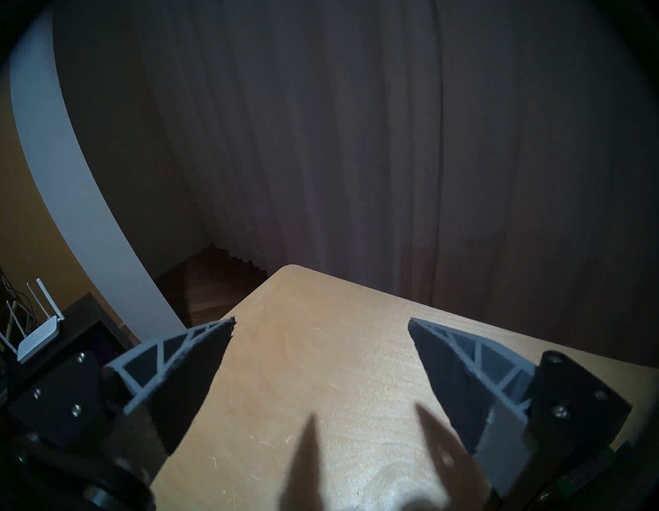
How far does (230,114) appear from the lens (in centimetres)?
107.0

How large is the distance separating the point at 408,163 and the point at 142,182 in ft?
5.92

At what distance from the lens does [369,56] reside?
62.1cm

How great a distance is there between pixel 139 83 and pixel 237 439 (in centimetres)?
209.5

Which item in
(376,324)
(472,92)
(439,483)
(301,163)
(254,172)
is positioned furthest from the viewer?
(254,172)

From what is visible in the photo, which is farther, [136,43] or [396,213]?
[136,43]

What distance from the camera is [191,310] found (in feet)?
4.95

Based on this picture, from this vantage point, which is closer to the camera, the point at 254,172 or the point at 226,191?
the point at 254,172

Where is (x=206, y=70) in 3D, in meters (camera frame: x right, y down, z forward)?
(-0.556, -0.842, 1.003)

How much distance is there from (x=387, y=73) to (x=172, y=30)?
1182 millimetres

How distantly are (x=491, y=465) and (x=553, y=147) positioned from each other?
708 millimetres

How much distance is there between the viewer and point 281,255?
1.47 meters

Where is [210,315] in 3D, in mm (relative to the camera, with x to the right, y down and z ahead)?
(-706, 357, 1444)

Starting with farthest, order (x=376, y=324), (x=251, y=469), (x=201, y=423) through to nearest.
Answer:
(x=376, y=324) > (x=201, y=423) > (x=251, y=469)

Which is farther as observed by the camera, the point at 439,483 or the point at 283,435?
the point at 283,435

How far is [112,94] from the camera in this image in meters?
1.26

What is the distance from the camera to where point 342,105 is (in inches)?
29.61

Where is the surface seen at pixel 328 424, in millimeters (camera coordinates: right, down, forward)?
(0, 143, 201)

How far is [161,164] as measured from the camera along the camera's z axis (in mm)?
1664

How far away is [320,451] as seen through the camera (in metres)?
0.18

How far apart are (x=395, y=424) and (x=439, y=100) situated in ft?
2.29

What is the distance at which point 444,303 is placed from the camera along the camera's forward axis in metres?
0.94

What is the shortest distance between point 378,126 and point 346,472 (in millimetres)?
788
